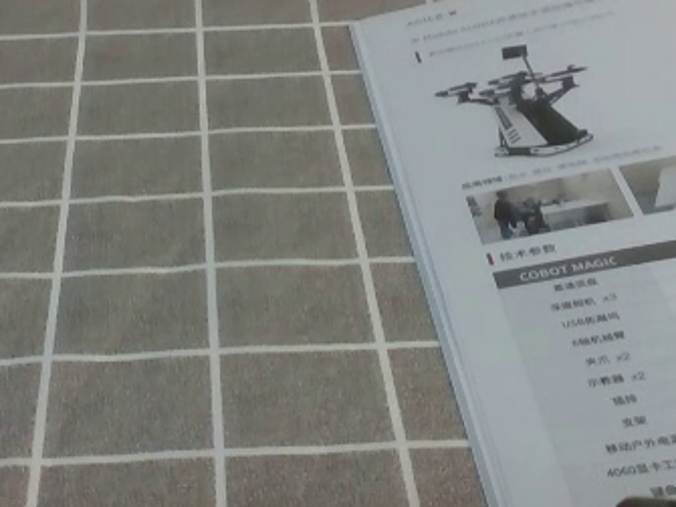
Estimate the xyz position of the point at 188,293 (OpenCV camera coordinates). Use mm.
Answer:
(-45, 12, 369)

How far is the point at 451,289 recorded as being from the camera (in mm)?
369

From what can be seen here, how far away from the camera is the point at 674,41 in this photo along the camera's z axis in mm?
458

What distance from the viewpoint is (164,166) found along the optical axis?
0.423 metres

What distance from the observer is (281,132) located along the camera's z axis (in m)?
0.440

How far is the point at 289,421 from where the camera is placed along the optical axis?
12.92 inches

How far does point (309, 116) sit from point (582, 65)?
0.099 meters

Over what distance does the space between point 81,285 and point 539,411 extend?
0.143m

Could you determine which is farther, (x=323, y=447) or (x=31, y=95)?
(x=31, y=95)

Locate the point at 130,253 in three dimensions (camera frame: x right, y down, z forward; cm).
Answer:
(-6.6, 0.0, 38.5)

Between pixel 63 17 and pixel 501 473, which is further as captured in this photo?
pixel 63 17

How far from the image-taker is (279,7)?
0.509m

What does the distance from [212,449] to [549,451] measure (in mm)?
87

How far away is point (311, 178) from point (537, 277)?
0.290ft

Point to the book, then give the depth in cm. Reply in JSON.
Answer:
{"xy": [630, 223], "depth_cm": 38.6}

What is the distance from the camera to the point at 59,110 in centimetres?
45.1

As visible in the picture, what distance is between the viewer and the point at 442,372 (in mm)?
343
